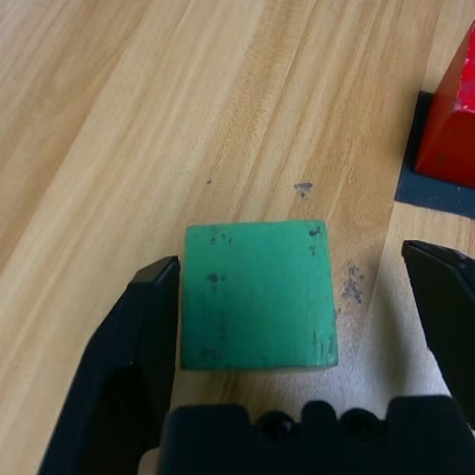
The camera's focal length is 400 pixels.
The green block at (260,295) — how wide is it in reality? Tell me briefly.
Close to 4.3cm.
